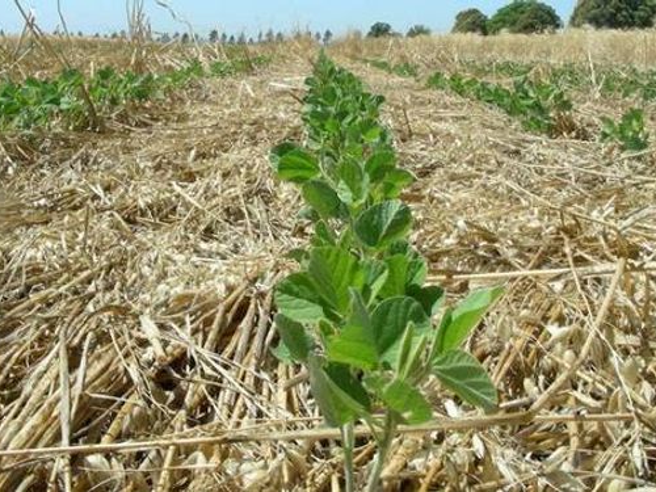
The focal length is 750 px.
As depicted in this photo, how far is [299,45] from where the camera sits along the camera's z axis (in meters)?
14.8

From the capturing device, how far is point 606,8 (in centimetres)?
4400

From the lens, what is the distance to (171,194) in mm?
2363

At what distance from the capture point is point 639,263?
1.56 meters

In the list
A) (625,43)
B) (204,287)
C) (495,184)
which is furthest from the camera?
(625,43)

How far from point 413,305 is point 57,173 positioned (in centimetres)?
235

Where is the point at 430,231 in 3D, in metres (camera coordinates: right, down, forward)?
(0.26, -0.04, 1.86)

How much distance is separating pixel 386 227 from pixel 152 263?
0.92 m

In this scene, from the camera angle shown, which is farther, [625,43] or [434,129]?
[625,43]

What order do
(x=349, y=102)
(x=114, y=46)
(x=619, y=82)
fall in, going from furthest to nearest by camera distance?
(x=619, y=82)
(x=114, y=46)
(x=349, y=102)

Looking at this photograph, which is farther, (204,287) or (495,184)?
(495,184)

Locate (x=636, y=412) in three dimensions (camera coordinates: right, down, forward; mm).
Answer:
(454, 245, 1096)

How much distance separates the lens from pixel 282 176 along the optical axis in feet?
5.19

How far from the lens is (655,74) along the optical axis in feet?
32.4

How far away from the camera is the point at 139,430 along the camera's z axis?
123 cm

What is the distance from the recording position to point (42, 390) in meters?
1.33

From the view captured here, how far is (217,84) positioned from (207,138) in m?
3.19

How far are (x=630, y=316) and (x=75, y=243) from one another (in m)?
1.36

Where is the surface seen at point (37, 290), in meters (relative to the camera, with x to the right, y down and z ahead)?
(-0.67, 0.10, 1.73)

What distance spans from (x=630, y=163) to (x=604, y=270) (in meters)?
1.77

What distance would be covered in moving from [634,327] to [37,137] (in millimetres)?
2583

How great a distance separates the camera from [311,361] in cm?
68

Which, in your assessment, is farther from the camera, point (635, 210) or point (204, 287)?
point (635, 210)
